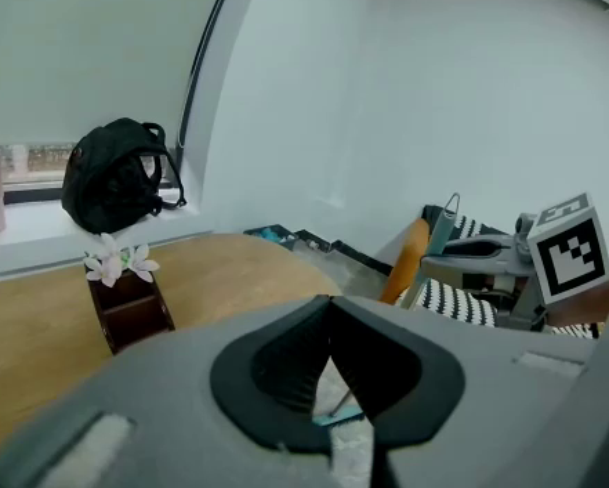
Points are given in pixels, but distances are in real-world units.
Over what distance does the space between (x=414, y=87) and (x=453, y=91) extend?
0.269 m

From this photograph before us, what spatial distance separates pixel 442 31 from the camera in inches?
30.71

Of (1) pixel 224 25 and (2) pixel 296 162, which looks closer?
(1) pixel 224 25

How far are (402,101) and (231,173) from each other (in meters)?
1.229

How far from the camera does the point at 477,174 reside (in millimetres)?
1039

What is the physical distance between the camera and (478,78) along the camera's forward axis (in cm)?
80.5

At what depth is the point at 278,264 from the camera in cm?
62.7

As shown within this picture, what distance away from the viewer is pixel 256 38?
58.7 cm

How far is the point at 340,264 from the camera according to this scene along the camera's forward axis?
63.07 inches

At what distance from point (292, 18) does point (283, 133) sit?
588 millimetres

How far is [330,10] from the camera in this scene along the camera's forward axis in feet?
2.339

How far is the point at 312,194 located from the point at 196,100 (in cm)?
102.4

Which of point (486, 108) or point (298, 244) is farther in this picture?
point (298, 244)

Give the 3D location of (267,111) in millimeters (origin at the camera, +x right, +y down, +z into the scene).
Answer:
(-190, -617, 855)

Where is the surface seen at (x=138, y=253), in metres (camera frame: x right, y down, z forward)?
(-0.271, 0.027, 0.305)

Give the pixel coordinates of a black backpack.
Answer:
[116,177]

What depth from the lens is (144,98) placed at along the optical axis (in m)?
0.610

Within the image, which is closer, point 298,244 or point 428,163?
point 428,163
